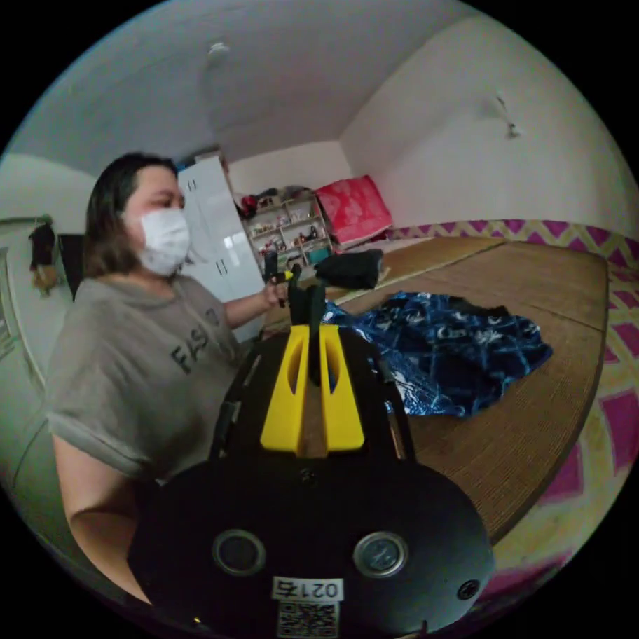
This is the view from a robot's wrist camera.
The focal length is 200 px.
Input: Work out which of the spot at <230, 229> and the spot at <482, 307> is closer to the camera.
Output: the spot at <482, 307>
Input: Guess how far the spot at <488, 296> is from the lens. In m, please.
Output: 0.55 m
Input: Now determine: the spot at <362, 206> or the spot at <373, 291>, which is farther from the camera?
Output: the spot at <362, 206>
Input: What's the distance to the spot at <221, 265> from the camera position in m?
Output: 2.63 m
Input: Please determine how far apart the spot at <488, 296> and the spot at <482, 307> are. In m, please.
Output: 0.11 m
Input: I want to know how far the spot at <210, 230> is from the camera. In m, please.
Output: 2.46 m
